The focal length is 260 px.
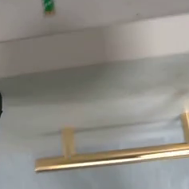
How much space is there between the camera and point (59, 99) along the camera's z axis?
0.15 m

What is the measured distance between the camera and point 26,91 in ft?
0.45

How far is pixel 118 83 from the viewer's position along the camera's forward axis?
137 millimetres

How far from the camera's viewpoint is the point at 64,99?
152 millimetres

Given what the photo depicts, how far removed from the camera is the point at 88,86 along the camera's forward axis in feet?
0.45

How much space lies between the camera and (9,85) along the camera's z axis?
0.12 meters

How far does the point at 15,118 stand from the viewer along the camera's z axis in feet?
0.58
